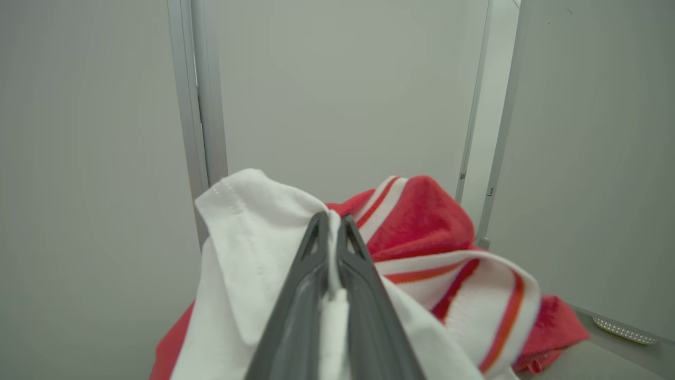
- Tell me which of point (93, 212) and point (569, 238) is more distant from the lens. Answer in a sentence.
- Of point (93, 212) and point (569, 238), the more distant from the viewpoint is point (569, 238).
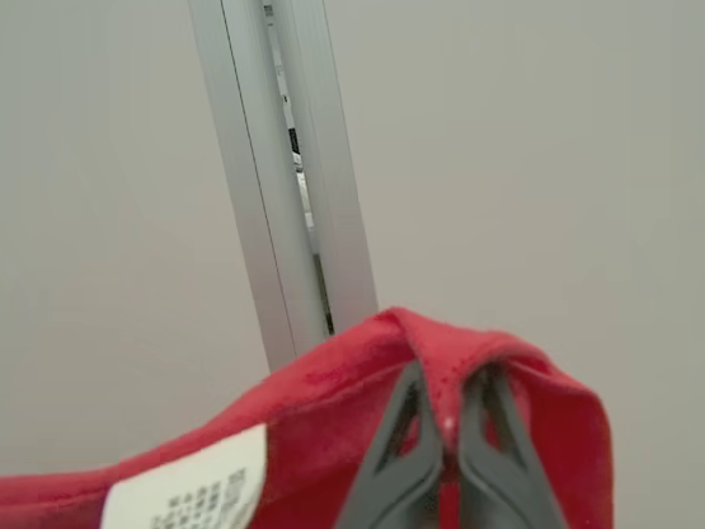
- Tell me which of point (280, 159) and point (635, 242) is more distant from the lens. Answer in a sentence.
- Of point (280, 159) and point (635, 242), the more distant from the viewpoint is point (280, 159).
